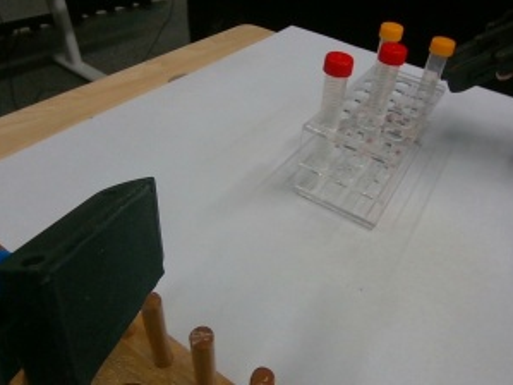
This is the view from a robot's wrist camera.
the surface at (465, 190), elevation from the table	0 mm
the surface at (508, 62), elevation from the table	118 mm
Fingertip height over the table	153 mm
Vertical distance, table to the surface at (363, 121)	69 mm
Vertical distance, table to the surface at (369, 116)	69 mm
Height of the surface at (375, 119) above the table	68 mm
